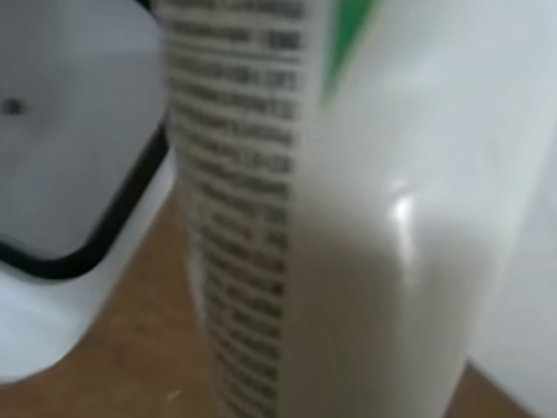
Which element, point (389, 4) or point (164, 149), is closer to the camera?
point (389, 4)

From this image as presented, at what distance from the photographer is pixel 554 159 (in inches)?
8.10

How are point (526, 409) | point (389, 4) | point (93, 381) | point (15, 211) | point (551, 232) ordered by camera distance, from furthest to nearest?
point (526, 409) → point (551, 232) → point (93, 381) → point (15, 211) → point (389, 4)

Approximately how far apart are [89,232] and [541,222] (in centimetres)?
19.5

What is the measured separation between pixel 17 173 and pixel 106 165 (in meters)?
0.022

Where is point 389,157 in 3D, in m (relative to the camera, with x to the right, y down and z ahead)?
(0.015, -0.007, 0.072)

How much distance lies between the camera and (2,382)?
0.190 m

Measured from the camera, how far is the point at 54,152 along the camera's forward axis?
14.3 centimetres

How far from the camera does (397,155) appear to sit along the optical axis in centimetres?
7.3

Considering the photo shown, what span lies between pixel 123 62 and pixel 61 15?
0.019m

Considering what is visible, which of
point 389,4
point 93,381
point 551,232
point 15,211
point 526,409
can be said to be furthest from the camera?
point 526,409

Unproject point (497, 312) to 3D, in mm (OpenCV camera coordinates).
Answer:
(135, 64, 318)

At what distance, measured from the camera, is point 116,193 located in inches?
5.98

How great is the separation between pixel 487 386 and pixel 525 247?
190mm

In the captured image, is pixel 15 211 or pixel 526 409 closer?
pixel 15 211

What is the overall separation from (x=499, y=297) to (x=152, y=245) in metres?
0.199

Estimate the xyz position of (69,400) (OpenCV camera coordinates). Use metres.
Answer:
(-0.078, 0.072, 0.203)

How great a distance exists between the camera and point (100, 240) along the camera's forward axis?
15.0 cm

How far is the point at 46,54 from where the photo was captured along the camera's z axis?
141mm

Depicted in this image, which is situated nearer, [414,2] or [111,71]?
[414,2]

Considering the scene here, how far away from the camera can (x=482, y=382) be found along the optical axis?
0.395 metres

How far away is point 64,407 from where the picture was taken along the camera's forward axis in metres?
0.201

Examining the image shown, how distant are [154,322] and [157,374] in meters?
0.022
